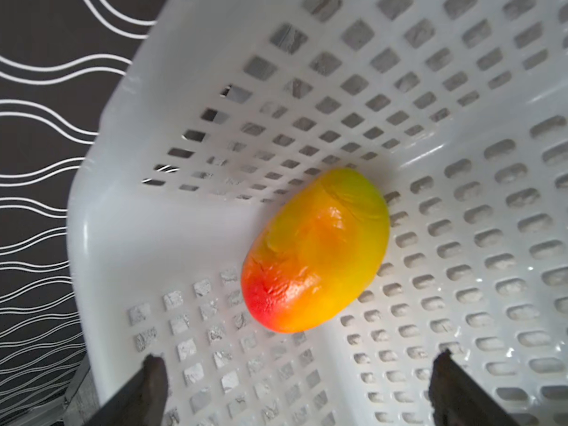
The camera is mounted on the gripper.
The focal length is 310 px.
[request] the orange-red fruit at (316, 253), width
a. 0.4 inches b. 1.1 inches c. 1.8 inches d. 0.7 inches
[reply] c
